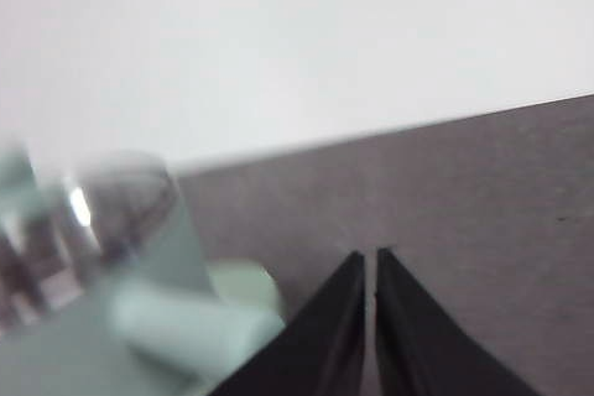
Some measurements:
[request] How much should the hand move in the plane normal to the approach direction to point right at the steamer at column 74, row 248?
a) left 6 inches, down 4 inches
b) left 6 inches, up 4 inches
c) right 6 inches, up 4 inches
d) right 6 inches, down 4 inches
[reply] a
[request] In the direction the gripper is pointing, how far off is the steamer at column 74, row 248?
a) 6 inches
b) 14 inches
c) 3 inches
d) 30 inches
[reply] a
